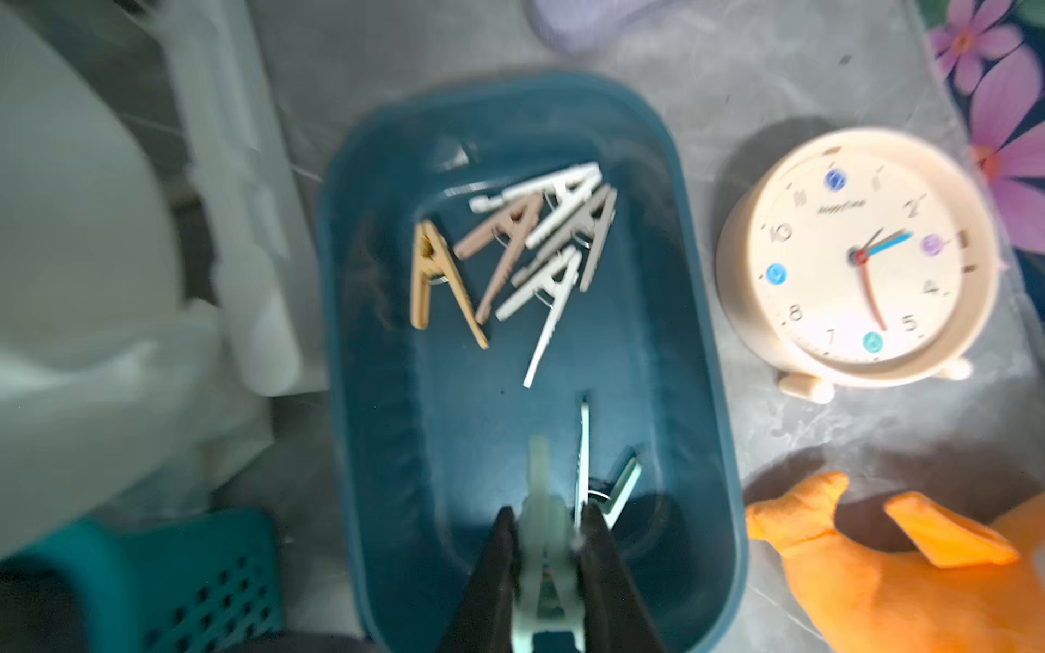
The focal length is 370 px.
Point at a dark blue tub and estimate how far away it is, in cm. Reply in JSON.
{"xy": [437, 413], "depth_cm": 21.7}
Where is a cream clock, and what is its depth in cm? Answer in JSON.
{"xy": [858, 257], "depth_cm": 18.6}
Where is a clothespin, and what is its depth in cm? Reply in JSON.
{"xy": [433, 262], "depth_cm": 21.2}
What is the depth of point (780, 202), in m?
0.190
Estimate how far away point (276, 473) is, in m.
0.219
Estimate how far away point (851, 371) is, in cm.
18.2
